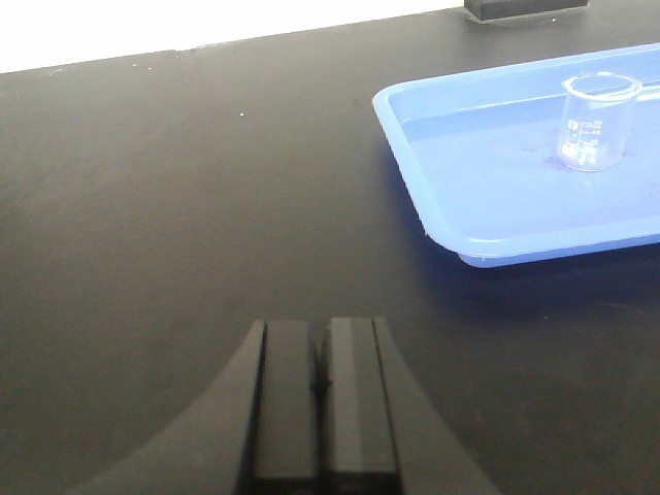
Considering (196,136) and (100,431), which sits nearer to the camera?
(100,431)

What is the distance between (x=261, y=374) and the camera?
9.5 cm

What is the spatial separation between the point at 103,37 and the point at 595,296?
767 mm

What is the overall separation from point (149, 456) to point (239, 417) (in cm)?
1.5

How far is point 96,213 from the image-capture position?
1.402 feet

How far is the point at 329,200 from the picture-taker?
0.395 m

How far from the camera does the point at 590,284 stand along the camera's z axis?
0.291m

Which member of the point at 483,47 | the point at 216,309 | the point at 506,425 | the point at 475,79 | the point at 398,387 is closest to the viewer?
the point at 398,387

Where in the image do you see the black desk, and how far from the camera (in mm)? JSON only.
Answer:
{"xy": [156, 206], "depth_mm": 424}

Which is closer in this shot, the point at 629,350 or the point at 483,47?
the point at 629,350

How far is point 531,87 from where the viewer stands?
0.475m

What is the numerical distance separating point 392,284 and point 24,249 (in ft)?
0.949

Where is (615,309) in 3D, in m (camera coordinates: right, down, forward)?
(0.158, 0.045, 0.274)

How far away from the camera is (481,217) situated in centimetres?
35.1

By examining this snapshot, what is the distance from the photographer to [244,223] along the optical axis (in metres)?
0.387

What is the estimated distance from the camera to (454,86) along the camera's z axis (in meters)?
0.472

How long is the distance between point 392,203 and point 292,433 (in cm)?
30.8

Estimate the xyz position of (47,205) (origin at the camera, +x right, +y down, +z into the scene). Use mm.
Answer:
(-239, -18, 448)
